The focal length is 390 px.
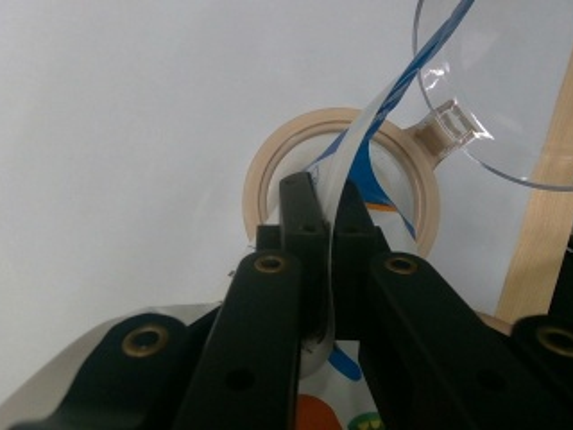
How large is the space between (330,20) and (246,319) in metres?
0.25

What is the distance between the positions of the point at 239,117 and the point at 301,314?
20.5 centimetres

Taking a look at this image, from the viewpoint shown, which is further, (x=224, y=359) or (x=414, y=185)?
(x=414, y=185)

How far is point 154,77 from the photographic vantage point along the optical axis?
0.26 metres

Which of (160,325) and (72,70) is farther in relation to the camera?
(72,70)

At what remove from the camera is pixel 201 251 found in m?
0.24

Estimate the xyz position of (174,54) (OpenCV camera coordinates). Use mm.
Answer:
(-75, -107, 259)

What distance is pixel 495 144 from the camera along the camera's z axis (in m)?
0.14

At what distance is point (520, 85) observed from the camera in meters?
0.26

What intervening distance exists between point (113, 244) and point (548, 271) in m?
0.28

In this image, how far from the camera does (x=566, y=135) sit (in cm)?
27.0

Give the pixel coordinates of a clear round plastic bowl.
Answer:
(518, 81)

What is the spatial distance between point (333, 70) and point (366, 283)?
0.21m

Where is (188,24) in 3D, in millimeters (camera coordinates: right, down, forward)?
(-66, -129, 262)

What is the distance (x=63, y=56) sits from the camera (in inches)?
10.11

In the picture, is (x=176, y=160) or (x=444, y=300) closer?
(x=444, y=300)

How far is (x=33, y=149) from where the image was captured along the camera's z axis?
249mm

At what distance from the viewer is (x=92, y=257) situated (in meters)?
0.24
